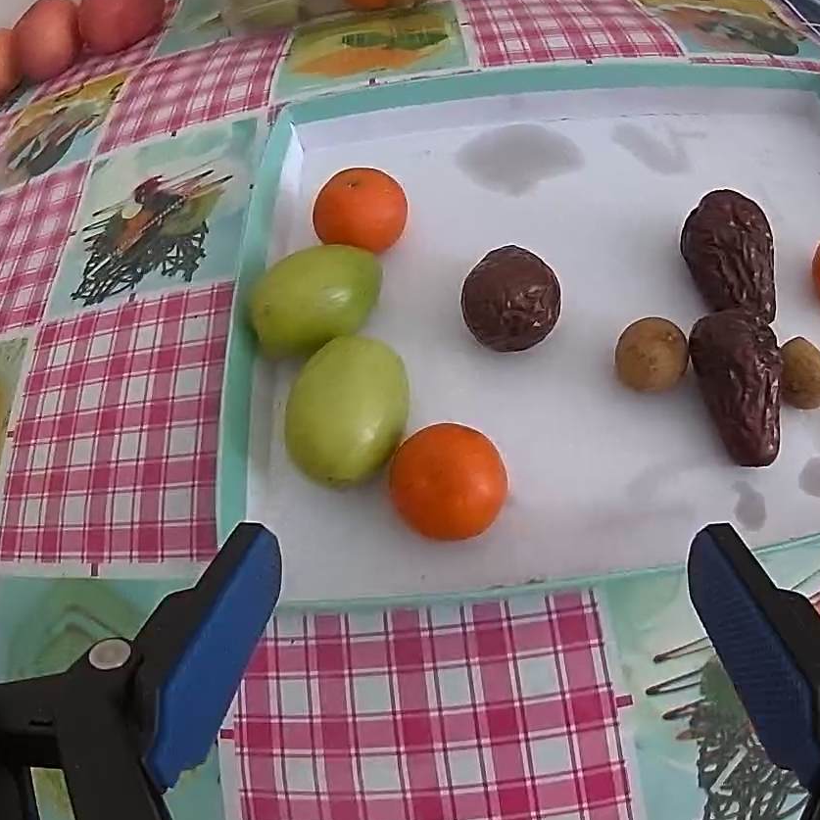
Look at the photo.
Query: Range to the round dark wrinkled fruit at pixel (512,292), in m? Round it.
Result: Approximately 0.20 m
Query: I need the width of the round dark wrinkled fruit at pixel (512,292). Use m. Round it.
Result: Approximately 0.04 m
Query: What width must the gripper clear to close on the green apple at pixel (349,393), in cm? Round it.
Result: Approximately 4 cm
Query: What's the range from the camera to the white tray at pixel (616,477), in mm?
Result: Approximately 196 mm
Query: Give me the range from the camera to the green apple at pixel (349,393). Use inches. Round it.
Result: Approximately 7 in
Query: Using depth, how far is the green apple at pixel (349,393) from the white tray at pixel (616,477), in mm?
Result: Approximately 92 mm
